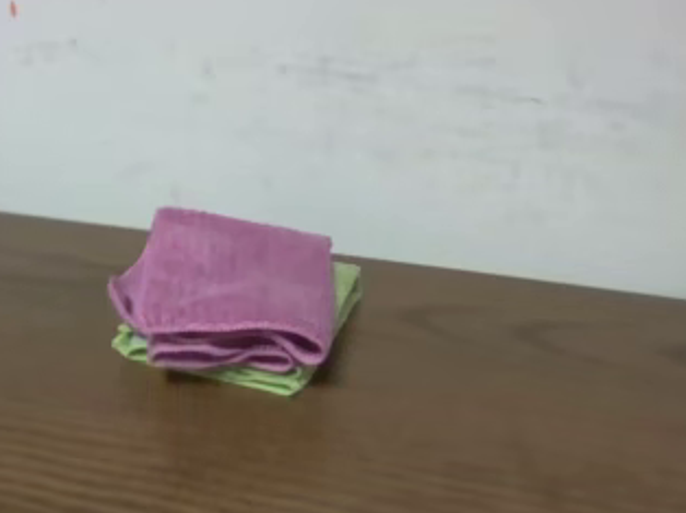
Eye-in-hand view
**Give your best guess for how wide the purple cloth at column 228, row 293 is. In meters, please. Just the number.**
0.149

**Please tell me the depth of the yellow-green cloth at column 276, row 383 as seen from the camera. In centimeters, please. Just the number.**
43.8

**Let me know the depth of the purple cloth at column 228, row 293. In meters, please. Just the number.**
0.422

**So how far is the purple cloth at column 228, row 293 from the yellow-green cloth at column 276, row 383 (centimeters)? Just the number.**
6.2

